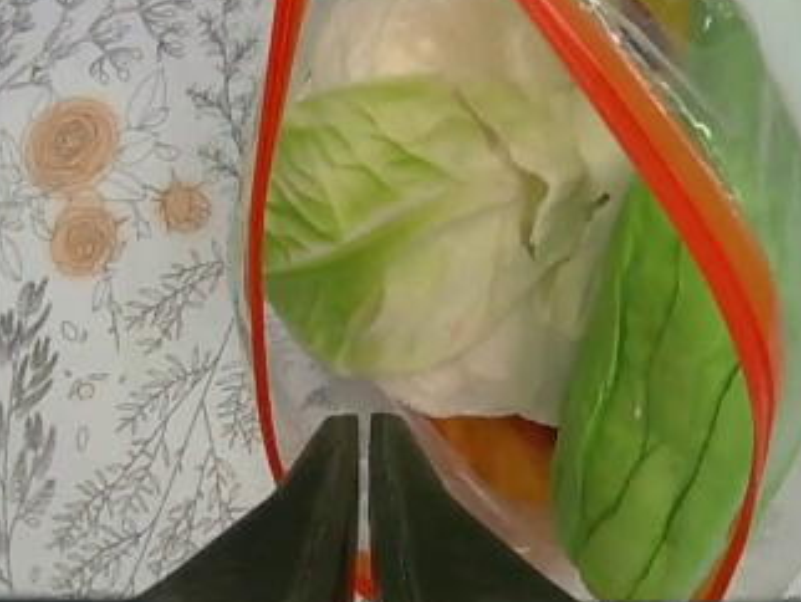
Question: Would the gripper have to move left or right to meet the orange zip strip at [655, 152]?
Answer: right

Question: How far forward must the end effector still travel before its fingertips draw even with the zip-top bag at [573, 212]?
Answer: around 4.9 centimeters

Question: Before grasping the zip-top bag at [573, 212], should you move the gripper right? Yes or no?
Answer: yes

